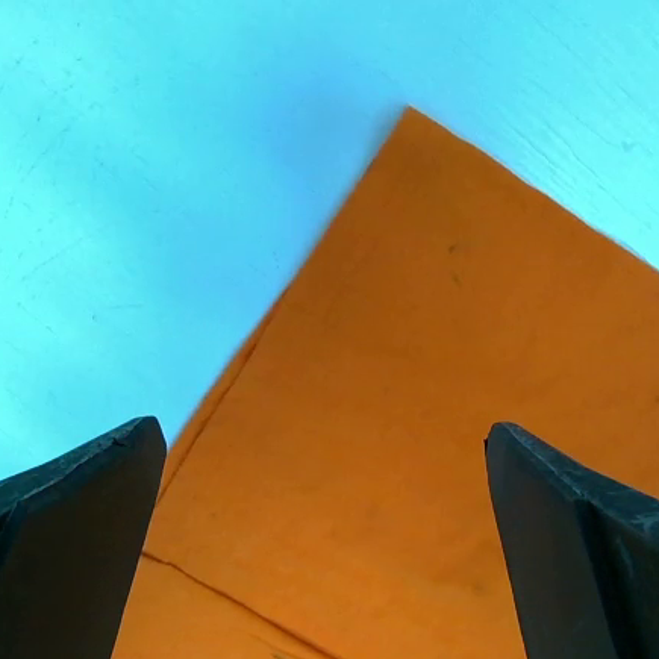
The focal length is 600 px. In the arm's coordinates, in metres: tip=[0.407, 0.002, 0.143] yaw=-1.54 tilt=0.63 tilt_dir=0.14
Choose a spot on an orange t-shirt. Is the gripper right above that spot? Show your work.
Orange t-shirt: at (476, 409)
Going straight down, the gripper lands at: (358, 332)
Gap right in the picture ≈ 0.056 m
Gap up in the picture ≈ -0.036 m
Picture right, in the arm's axes = (cos(yaw), sin(yaw)) = (cos(-1.54), sin(-1.54)) = (0.031, -1.000)
Picture up, in the arm's axes = (-sin(yaw), cos(yaw)) = (1.000, 0.031)
Move = gap right · picture right + gap up · picture up = 0.056 · (0.031, -1.000) + (-0.036) · (1.000, 0.031) = (-0.034, -0.057) m
New position = tip + move = (0.407, 0.002) + (-0.034, -0.057) = (0.373, -0.055) m
Length of the move = √((-0.034)² + (-0.057)²) = 0.066 m
Lined up (within 0.02 m)? 0.066 ≥ 0.02, so no
